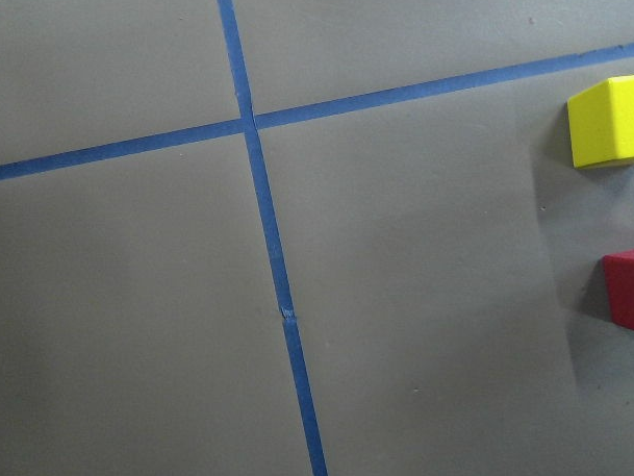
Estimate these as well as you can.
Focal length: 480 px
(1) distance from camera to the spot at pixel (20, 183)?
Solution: Approximately 33.2cm.
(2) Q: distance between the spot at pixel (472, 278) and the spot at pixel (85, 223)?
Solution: Approximately 26.9cm.
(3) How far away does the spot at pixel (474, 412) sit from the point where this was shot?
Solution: Approximately 33.9cm.
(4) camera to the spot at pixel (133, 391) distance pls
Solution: Approximately 33.5cm.
